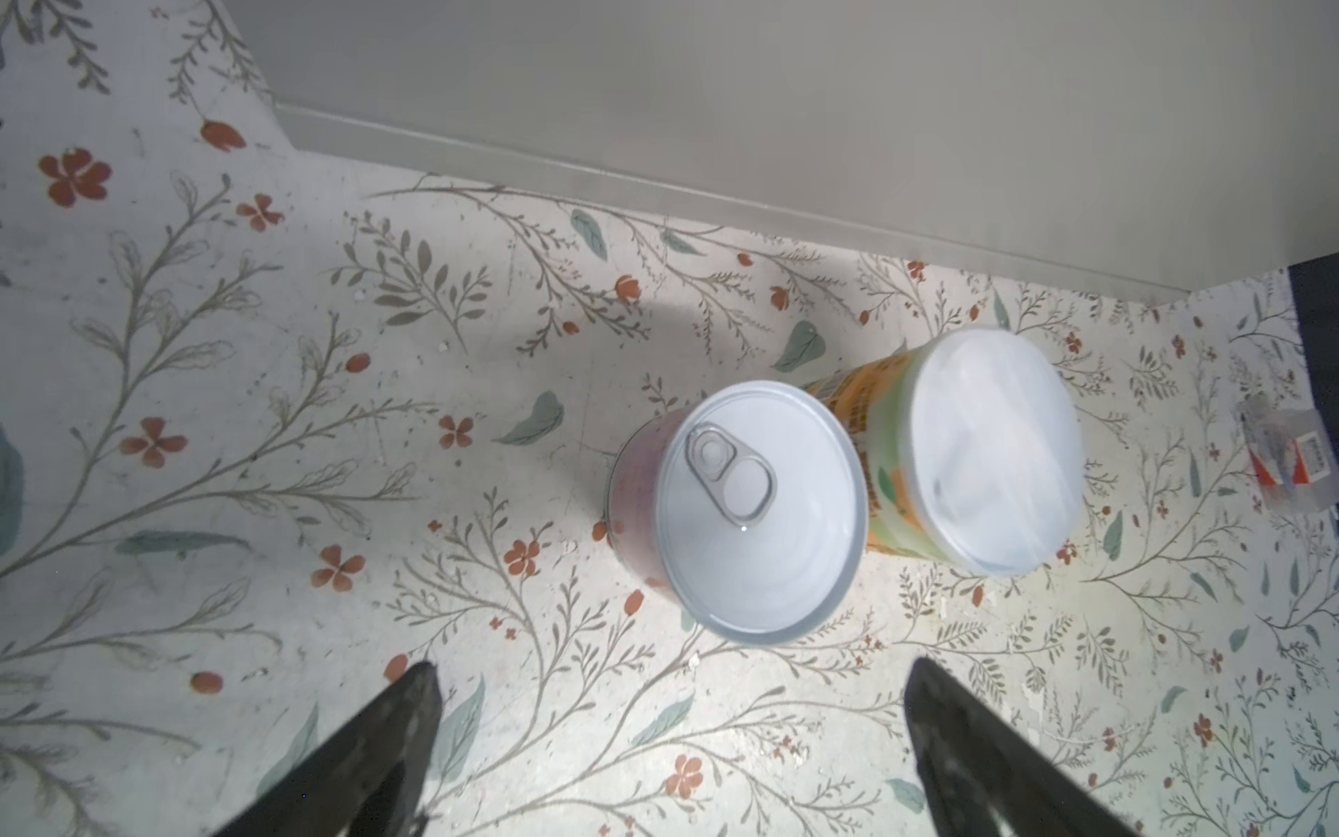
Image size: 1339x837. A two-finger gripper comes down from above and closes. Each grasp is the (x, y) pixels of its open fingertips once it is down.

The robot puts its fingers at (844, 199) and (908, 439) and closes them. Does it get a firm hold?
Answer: No

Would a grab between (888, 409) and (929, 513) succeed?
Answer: No

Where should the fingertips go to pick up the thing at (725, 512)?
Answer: [[859, 343], [958, 577]]

